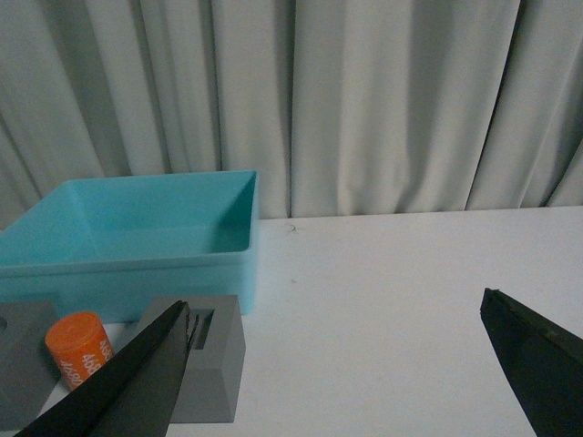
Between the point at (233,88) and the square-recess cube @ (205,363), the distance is 38.5 centimetres.
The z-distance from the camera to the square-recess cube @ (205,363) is 29.8 centimetres.
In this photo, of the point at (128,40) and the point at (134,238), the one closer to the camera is the point at (128,40).
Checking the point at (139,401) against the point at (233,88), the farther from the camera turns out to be the point at (233,88).
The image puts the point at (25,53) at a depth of 49.7 centimetres.
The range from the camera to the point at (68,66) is 52.4 centimetres.
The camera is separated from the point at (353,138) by 58.2 centimetres.
